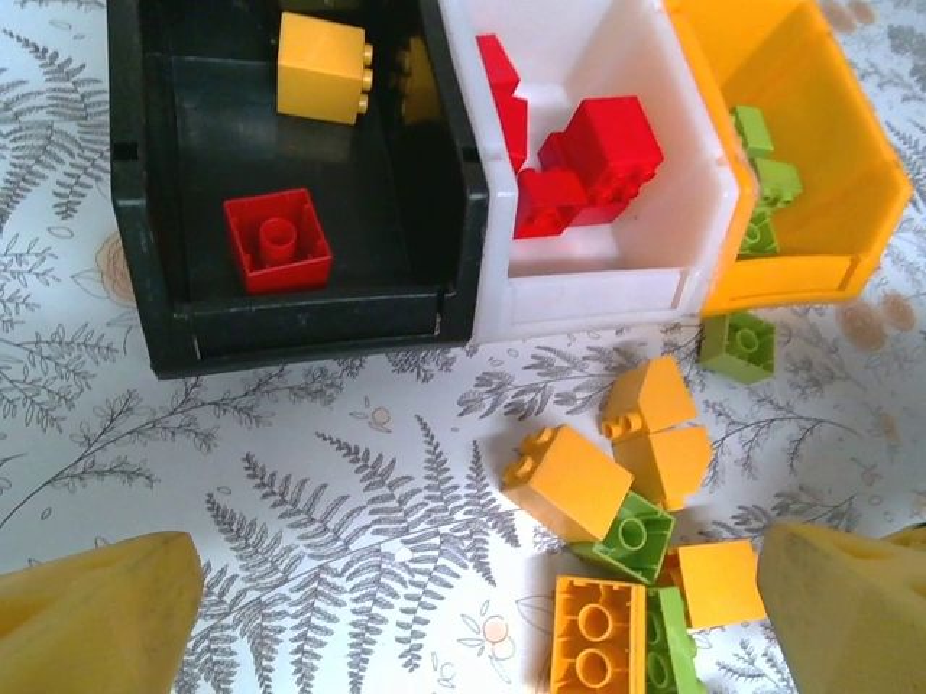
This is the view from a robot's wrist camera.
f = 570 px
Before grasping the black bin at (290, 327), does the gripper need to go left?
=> Yes.
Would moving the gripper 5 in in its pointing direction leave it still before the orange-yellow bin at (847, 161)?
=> Yes.
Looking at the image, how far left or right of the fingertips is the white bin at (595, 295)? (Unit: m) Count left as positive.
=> -0.055
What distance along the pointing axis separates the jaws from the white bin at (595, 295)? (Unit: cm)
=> 16.8
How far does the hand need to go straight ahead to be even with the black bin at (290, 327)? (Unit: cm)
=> 12.2
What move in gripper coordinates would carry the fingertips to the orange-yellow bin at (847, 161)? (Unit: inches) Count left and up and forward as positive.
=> [-8.2, 1.2, 10.0]
